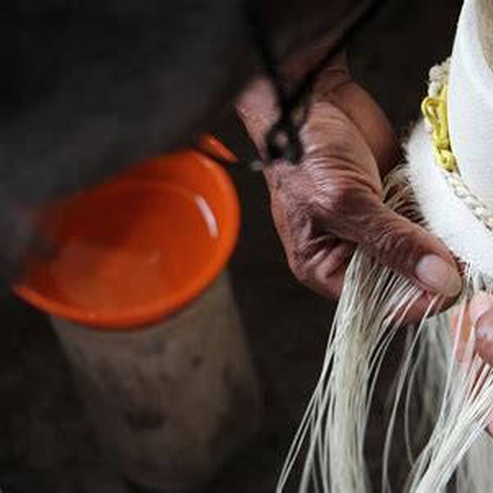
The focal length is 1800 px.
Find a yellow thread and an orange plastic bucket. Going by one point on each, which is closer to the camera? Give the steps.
Yellow thread: pixel (439, 130), depth ≈ 118.2 cm
Orange plastic bucket: pixel (136, 243), depth ≈ 161.3 cm
Comparison: 118.2 < 161.3
Answer: yellow thread
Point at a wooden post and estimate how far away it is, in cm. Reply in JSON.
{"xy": [169, 390], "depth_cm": 163.8}
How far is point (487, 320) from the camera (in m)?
1.15
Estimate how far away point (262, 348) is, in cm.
184.2
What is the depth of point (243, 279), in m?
1.87
